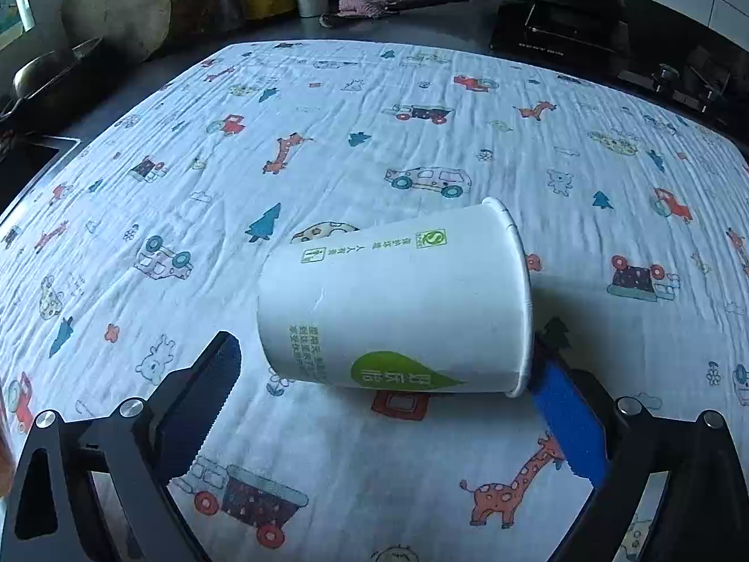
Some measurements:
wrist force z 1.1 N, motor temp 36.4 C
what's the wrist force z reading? 1.1 N
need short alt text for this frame White paper cup on its side on patterned cloth
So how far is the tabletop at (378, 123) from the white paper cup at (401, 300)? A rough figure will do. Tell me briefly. That's roughly 0.20 meters.
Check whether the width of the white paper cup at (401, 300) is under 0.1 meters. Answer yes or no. Yes
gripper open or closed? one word open
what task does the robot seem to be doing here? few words picking up a paper cup
